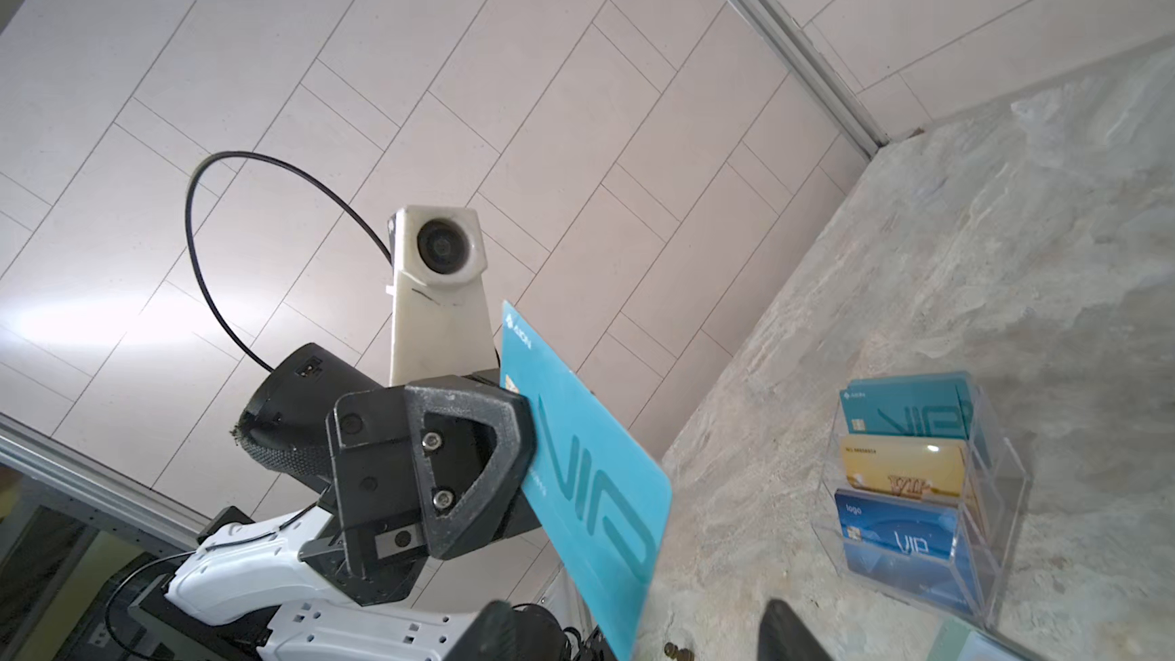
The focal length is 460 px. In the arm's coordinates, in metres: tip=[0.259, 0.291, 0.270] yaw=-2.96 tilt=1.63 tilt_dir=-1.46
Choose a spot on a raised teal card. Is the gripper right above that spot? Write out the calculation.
Raised teal card: at (591, 491)
Spot straight below the gripper: (626, 630)
Gap right in the picture ≈ 0.007 m (measured parallel to the ground, though from here the point appears left of the landing spot)
Gap up in the picture ≈ 0.021 m
Picture right, in the arm's axes = (cos(yaw), sin(yaw)) = (cos(-2.96), sin(-2.96)) = (-0.984, -0.181)
Picture up, in the arm's axes = (-sin(yaw), cos(yaw)) = (0.181, -0.984)
Move = gap right * picture right + gap up * picture up = 0.007 * (-0.984, -0.181) + 0.021 * (0.181, -0.984) = (-0.003, -0.022) m
Goal = tip + move = (0.259, 0.291) + (-0.003, -0.022) = (0.256, 0.269) m
Distance to move = sqrt((-0.003)^2 + (-0.022)^2) = 0.022 m
Lined up (within 0.02 m)? 0.022 >= 0.02, so no
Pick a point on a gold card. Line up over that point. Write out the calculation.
Gold card: at (903, 471)
Spot straight below the gripper: (626, 630)
Gap right in the picture ≈ 0.052 m
Gap up in the picture ≈ 0.185 m
Picture right, in the arm's axes = (cos(yaw), sin(yaw)) = (cos(-2.96), sin(-2.96)) = (-0.984, -0.181)
Picture up, in the arm's axes = (-sin(yaw), cos(yaw)) = (0.181, -0.984)
Move = gap right * picture right + gap up * picture up = 0.052 * (-0.984, -0.181) + 0.185 * (0.181, -0.984) = (-0.018, -0.191) m
Goal = tip + move = (0.259, 0.291) + (-0.018, -0.191) = (0.241, 0.100) m
Distance to move = sqrt((-0.018)^2 + (-0.191)^2) = 0.192 m
Lined up before moving (within 0.02 m)? 0.192 >= 0.02, so no
